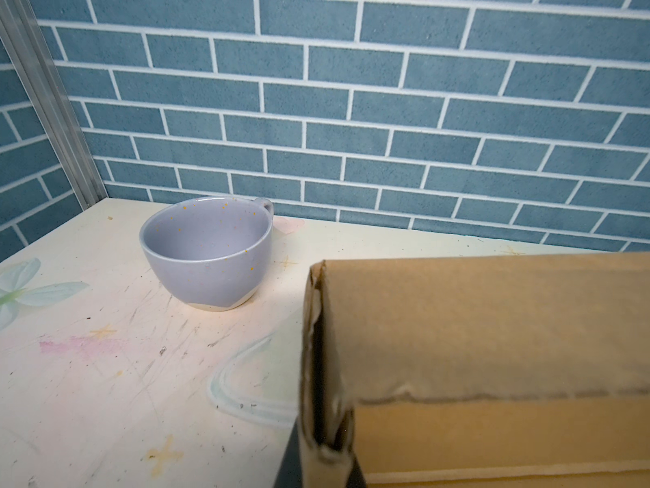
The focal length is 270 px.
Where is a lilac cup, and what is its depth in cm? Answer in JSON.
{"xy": [209, 249], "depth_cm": 33.3}
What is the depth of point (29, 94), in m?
0.382
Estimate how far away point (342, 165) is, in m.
0.434
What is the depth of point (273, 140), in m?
0.424
